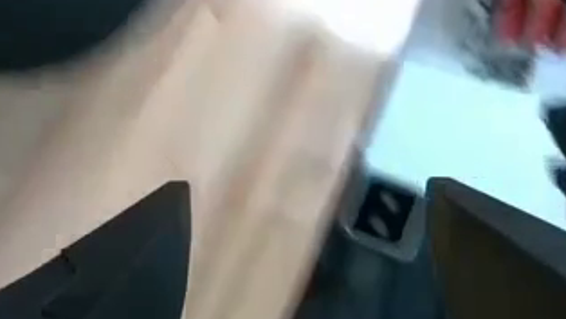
**Question:** What depth would a depth sensor at the camera report for the spot at (226, 94)?
A) 660 millimeters
B) 202 millimeters
C) 444 millimeters
D) 300 millimeters
**Answer:** B)

**Question:** Need depth of the spot at (150, 215) from the camera.
A) 52 millimeters
B) 87 millimeters
C) 143 millimeters
D) 32 millimeters
**Answer:** B)

**Question:** How far back from the lens is the spot at (264, 119)?
A) 240 millimeters
B) 397 millimeters
**Answer:** A)

